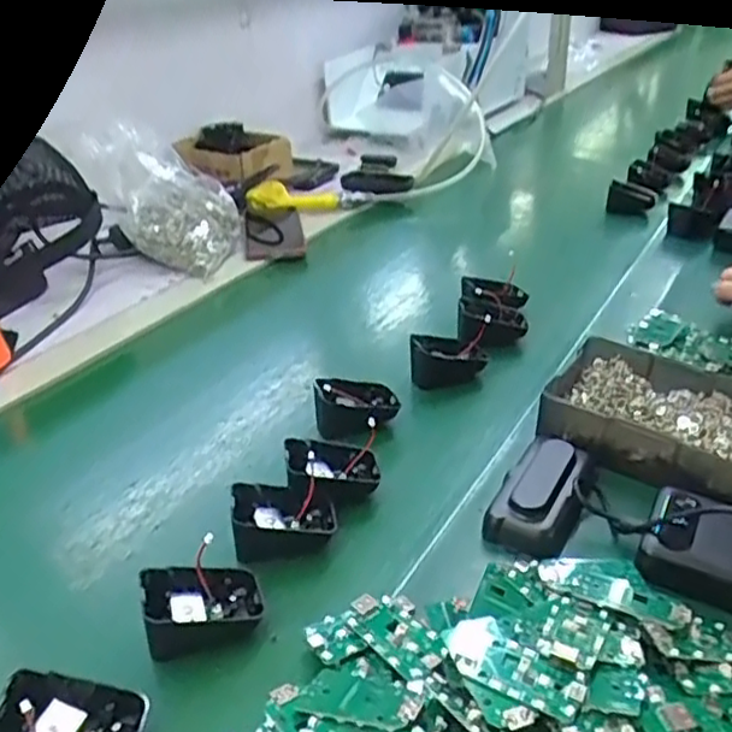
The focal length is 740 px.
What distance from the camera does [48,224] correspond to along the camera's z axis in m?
0.868

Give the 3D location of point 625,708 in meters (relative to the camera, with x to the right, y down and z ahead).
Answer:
(0.124, 0.164, 0.357)

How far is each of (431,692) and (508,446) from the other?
0.245 m

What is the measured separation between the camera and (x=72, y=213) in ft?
2.833

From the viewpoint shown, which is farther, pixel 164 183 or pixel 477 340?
pixel 164 183

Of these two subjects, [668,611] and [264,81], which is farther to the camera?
[264,81]

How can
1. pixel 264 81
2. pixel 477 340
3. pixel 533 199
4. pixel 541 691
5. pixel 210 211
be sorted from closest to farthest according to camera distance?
pixel 541 691, pixel 477 340, pixel 210 211, pixel 533 199, pixel 264 81

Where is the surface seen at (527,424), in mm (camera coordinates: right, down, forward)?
(134, 48, 613)

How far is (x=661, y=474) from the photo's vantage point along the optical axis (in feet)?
1.761

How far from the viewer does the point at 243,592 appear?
0.450 m

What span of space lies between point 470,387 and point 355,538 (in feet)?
0.704

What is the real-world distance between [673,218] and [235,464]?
2.366 ft

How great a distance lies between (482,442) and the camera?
0.608 meters

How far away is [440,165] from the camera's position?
139.9 centimetres

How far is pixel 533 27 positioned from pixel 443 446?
4.881 feet

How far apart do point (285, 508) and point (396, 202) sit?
0.731 metres

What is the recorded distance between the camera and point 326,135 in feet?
4.777

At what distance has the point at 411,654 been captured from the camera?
1.304 feet

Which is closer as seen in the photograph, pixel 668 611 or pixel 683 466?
pixel 668 611

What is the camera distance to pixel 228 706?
1.306 feet

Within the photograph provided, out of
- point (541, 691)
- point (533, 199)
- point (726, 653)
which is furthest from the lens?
point (533, 199)

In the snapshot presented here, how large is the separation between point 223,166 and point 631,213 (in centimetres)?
60.0

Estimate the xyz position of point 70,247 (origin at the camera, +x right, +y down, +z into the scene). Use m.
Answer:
(-0.347, -0.139, 0.873)
